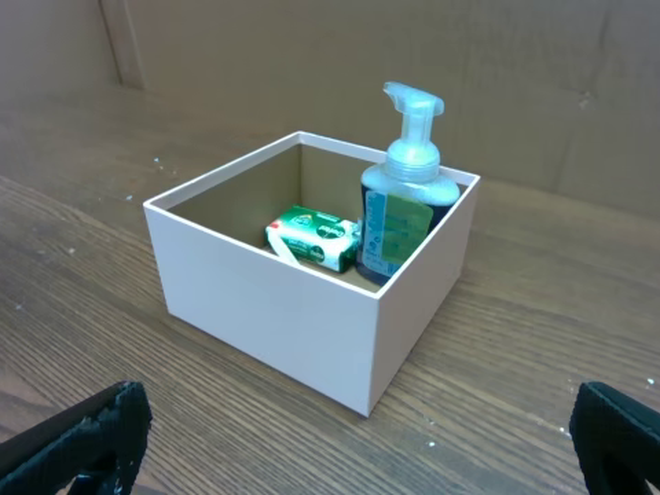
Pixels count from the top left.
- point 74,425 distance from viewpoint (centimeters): 7.6
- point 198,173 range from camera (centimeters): 60.4
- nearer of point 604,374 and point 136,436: point 136,436
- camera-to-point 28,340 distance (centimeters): 34.7
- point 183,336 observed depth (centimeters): 35.2
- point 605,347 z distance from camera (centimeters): 34.5
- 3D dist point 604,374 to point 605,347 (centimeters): 3.2
